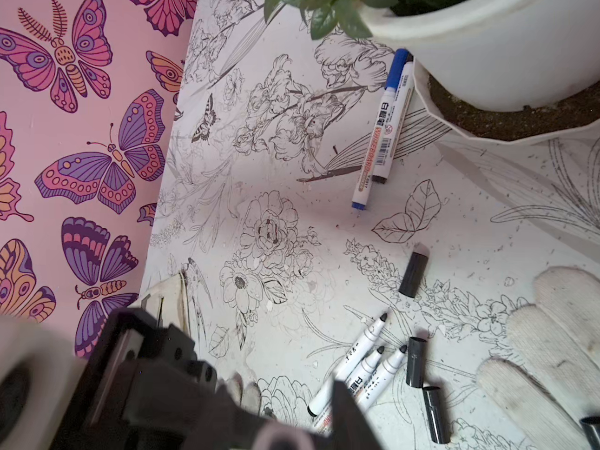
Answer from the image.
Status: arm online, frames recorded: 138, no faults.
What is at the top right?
A plant in a white pot
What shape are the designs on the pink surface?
Butterfly shapes
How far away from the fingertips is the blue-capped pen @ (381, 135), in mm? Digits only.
255
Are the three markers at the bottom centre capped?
No, their dark tips are exposed.
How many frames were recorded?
138 frames were recorded.
